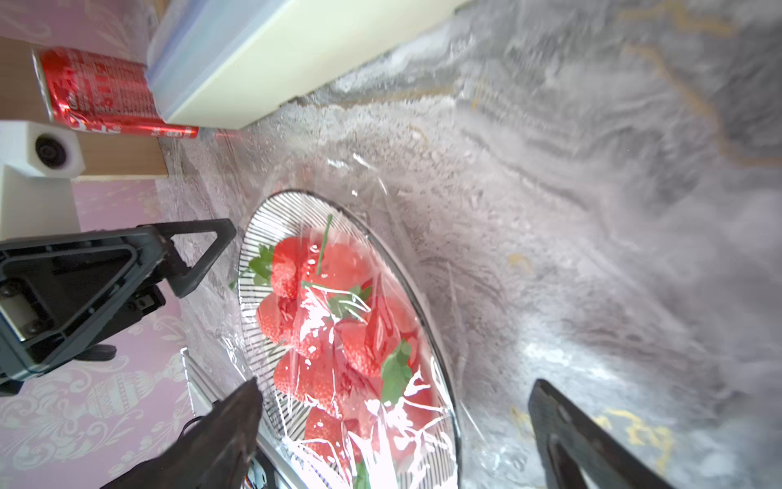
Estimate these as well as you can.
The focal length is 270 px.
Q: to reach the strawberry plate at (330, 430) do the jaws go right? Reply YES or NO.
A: NO
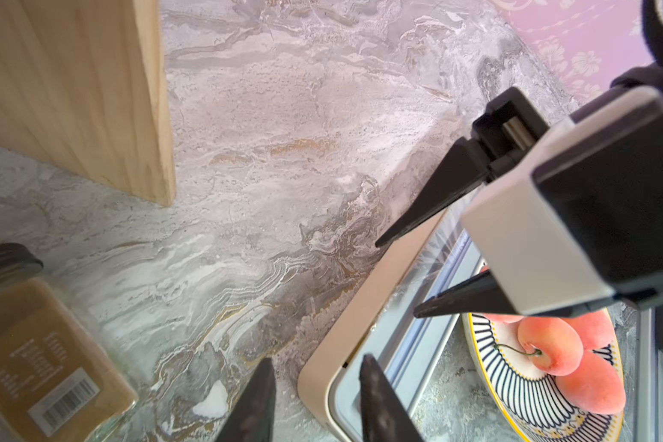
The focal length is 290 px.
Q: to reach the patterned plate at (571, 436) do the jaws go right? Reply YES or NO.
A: YES
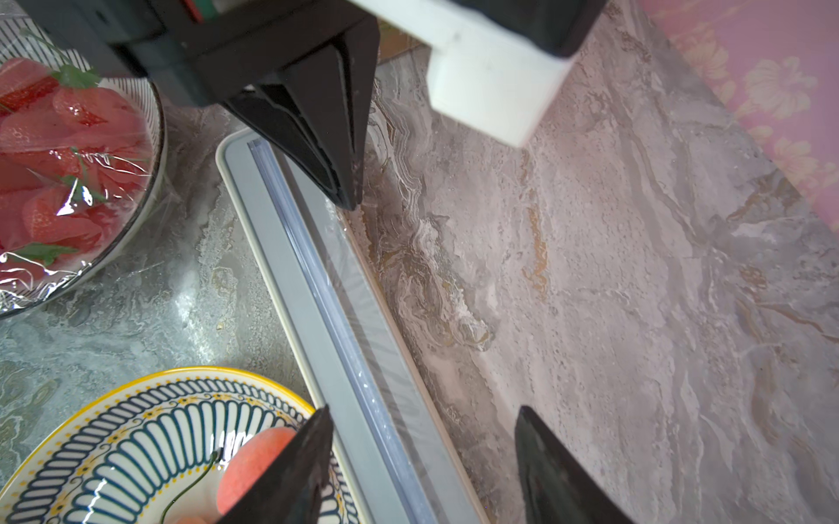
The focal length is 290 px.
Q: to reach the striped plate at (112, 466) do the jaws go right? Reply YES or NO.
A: NO
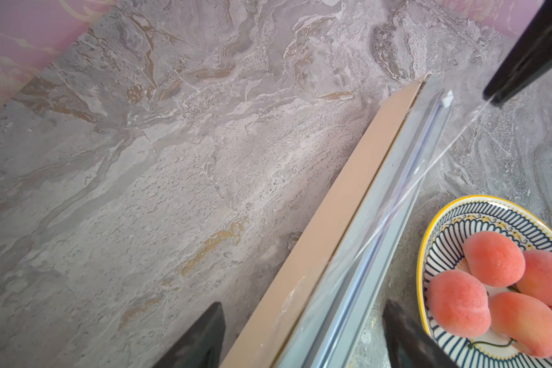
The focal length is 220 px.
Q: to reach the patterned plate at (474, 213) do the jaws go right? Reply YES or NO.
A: YES
